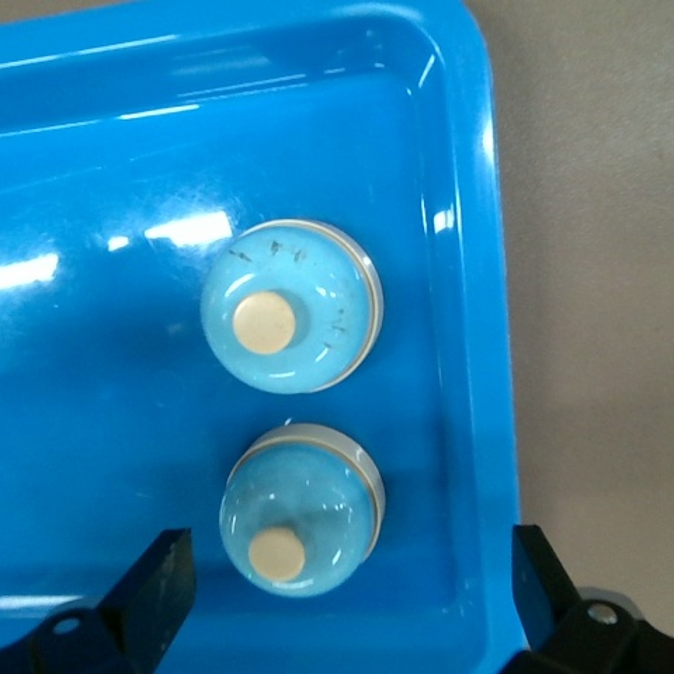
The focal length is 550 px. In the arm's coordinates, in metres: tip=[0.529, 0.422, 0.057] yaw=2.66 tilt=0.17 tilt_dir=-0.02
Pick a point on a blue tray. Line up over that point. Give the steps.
Blue tray: pixel (118, 139)
Spot straight below the gripper: (378, 467)
Offset right in the image ~ -0.100 m
Offset up in the image ~ 0.126 m
Image right, in the arm's axes = (cos(yaw), sin(yaw)) = (cos(2.66), sin(2.66)) = (-0.886, 0.463)
Image up, in the arm's axes = (-sin(yaw), cos(yaw)) = (-0.463, -0.886)
Move = offset right * image right + offset up * image up = -0.100 * (-0.886, 0.463) + 0.126 * (-0.463, -0.886) = (0.030, -0.158) m
Goal = tip + move = (0.529, 0.422) + (0.030, -0.158) = (0.559, 0.264) m
Distance to move = sqrt(0.030**2 + (-0.158)**2) = 0.161 m
Already lined up (within 0.02 m)? 0.161 >= 0.02, so no
